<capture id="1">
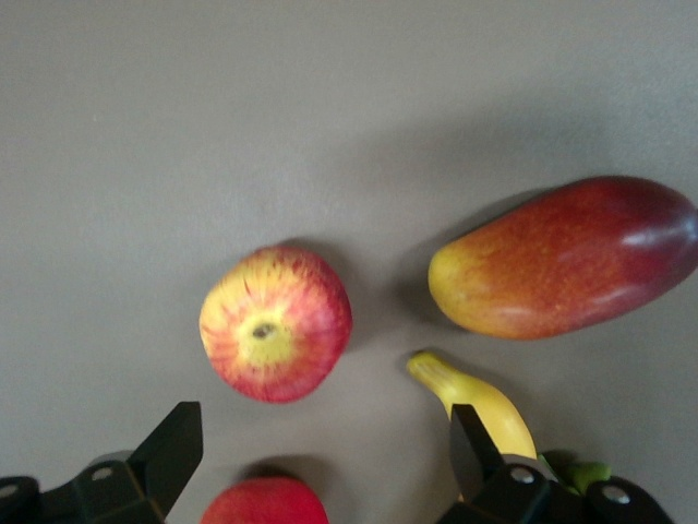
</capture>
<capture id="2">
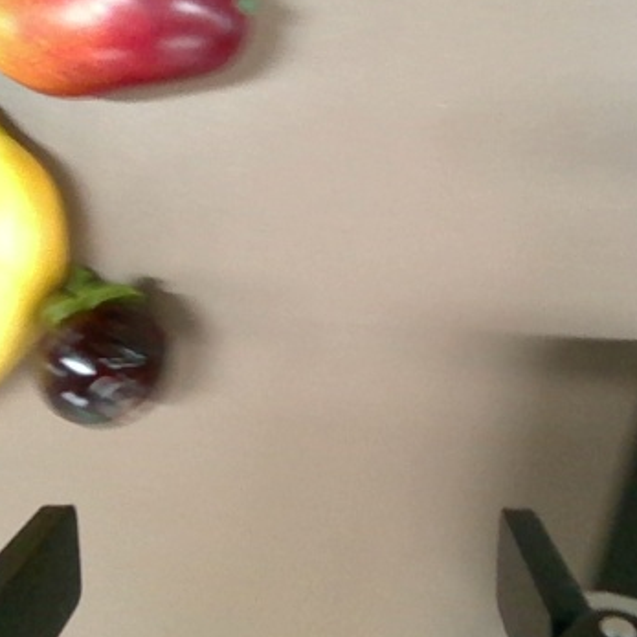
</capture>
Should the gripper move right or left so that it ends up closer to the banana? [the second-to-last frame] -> Right.
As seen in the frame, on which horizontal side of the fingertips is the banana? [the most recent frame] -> Left.
